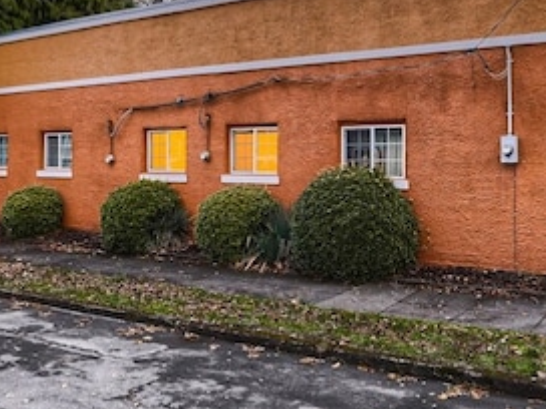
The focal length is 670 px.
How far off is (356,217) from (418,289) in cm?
145

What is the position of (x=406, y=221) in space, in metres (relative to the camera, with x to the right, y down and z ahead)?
(2.18, 0.26, 10.75)

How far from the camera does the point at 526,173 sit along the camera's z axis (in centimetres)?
1005

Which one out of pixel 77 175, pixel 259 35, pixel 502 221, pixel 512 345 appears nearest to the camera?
pixel 512 345

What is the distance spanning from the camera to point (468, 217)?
10.7 meters

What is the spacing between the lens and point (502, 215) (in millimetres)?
10351

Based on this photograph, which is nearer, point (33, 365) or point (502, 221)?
point (33, 365)

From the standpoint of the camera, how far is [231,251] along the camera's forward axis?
12.4m

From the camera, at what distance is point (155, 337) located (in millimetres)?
8367

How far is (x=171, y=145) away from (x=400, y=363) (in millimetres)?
9510

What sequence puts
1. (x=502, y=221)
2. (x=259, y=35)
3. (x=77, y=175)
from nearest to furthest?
(x=502, y=221)
(x=259, y=35)
(x=77, y=175)

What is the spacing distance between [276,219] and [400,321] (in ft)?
14.7

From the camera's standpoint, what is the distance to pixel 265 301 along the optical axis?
962 cm

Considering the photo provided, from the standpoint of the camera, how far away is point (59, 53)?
17.2 m

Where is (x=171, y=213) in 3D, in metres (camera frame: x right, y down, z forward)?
(-2.07, 0.15, 14.28)

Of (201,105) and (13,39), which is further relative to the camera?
(13,39)

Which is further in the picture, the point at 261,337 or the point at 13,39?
the point at 13,39

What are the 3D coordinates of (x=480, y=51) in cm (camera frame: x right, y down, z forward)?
(338, -249, 1038)

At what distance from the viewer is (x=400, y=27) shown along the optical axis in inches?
444

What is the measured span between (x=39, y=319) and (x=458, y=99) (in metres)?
7.06

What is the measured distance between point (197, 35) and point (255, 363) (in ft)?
29.3

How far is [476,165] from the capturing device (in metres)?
10.5

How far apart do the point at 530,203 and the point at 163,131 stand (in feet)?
27.5
